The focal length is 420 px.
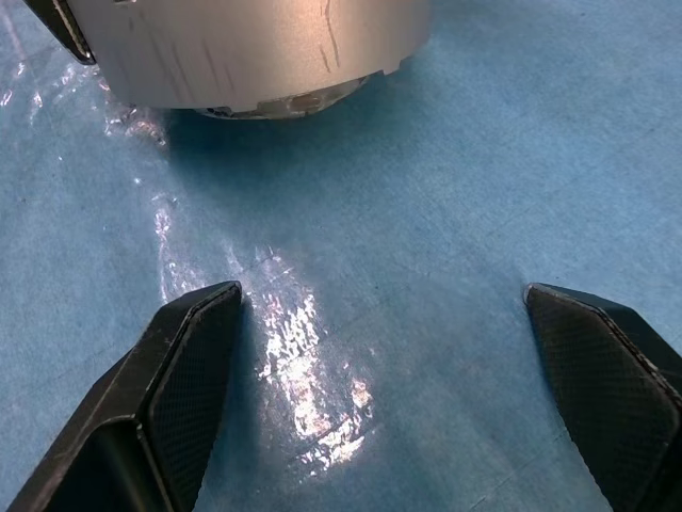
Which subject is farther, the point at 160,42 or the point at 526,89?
the point at 526,89

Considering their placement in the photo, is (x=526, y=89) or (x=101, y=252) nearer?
(x=101, y=252)

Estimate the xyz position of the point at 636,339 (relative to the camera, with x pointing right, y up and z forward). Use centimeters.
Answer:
(4.9, -1.3, 6.8)

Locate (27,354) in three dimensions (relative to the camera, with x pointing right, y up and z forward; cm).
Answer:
(-7.8, -2.4, 10.5)

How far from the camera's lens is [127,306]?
0.110 m

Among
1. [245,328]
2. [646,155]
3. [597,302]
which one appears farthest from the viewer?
[646,155]

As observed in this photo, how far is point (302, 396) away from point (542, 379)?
0.186 feet

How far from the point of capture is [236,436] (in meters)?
0.094

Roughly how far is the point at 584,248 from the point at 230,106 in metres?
0.098

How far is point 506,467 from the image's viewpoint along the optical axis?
91 millimetres

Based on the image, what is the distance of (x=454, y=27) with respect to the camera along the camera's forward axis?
0.157 metres

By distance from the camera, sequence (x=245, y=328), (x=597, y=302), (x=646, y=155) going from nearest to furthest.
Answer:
(x=597, y=302) → (x=245, y=328) → (x=646, y=155)

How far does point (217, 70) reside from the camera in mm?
89

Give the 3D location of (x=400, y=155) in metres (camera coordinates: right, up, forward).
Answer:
(0.020, 0.032, 0.129)

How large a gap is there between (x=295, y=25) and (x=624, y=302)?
10.3cm

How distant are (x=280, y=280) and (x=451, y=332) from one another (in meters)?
0.045

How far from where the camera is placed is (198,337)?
0.074 meters

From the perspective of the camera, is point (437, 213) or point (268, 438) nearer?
point (268, 438)

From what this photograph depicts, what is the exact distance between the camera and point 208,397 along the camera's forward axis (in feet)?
0.251

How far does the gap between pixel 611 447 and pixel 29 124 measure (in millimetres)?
184

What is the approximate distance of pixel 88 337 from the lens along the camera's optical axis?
10.7 cm

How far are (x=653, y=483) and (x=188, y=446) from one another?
2.78 inches

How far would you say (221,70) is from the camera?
0.089 metres
